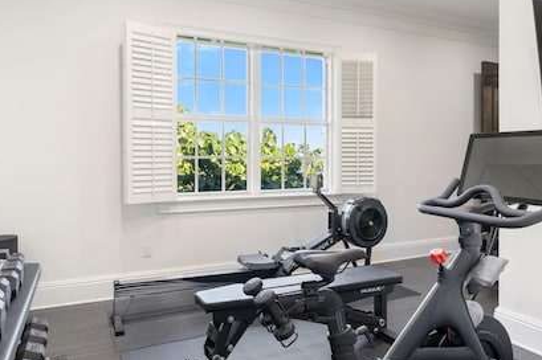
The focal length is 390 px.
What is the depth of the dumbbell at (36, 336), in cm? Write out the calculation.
Edge pixels: (21, 336), (48, 336)
Physical size ≈ 15.2 cm
Size in the image = 48 - 21 = 27 px
Distance from the camera = focal length * physical size / size in the image = 390 * 15.2 / 27 = 219.6 cm
